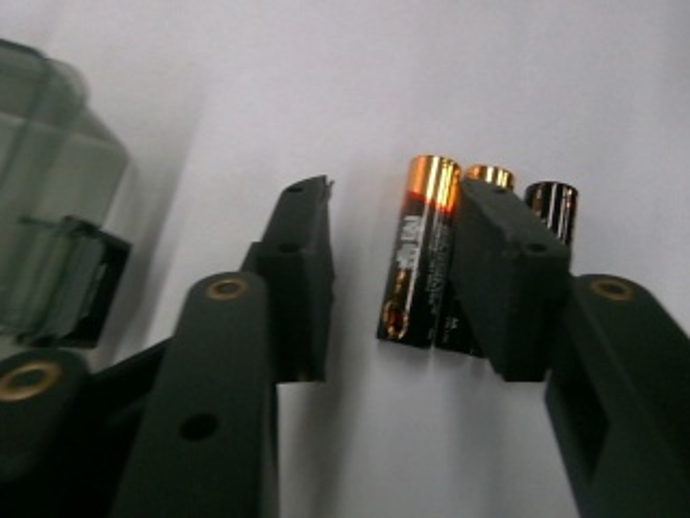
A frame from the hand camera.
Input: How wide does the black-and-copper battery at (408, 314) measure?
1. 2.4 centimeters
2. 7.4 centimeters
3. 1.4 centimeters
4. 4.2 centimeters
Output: 3.
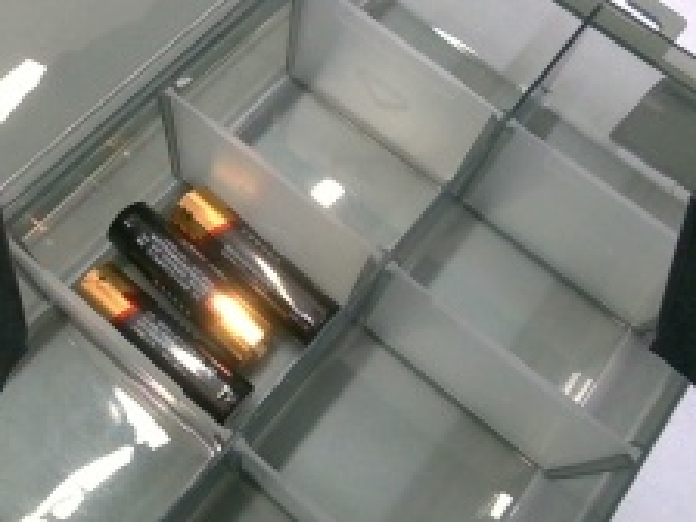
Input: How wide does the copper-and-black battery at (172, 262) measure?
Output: 1.4 centimeters
